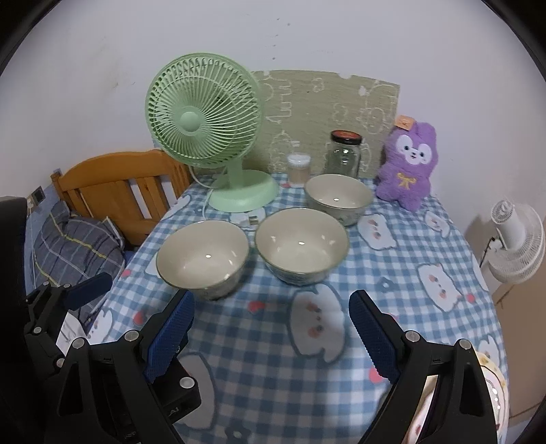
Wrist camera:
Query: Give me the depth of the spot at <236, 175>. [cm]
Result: 45.6cm
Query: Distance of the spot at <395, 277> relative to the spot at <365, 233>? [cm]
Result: 10.6cm
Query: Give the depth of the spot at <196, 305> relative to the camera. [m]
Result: 0.278m
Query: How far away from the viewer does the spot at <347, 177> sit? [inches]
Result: 15.7in
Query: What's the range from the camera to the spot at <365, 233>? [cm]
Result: 36.7cm
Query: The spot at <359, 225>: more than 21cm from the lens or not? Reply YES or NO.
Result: YES
